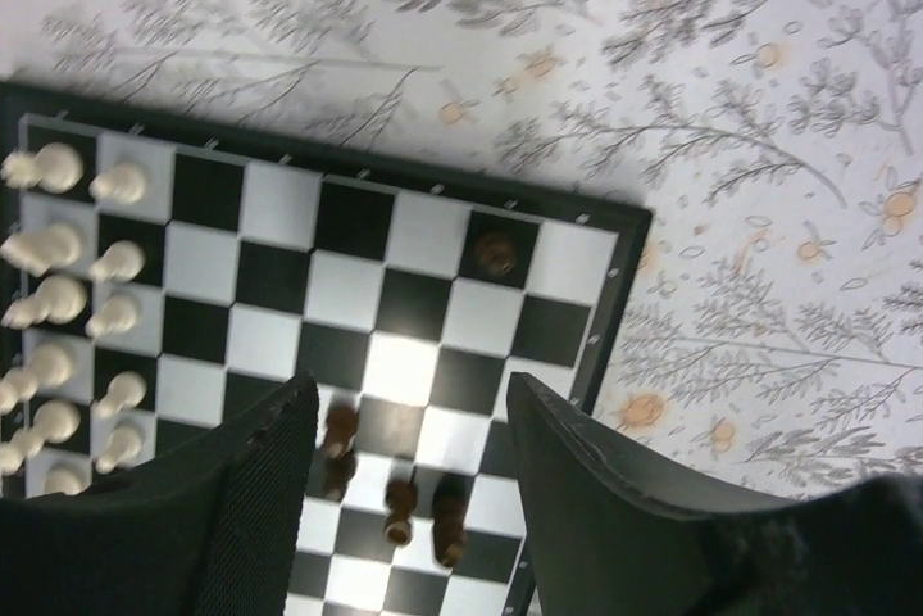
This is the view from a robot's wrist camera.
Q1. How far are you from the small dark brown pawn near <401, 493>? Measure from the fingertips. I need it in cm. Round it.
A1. 14

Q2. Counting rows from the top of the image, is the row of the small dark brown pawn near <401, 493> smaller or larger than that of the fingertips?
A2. larger

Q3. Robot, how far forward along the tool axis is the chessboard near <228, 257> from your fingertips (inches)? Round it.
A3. 4

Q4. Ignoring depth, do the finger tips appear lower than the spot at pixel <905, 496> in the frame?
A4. no

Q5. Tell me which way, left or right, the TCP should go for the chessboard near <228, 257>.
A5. left

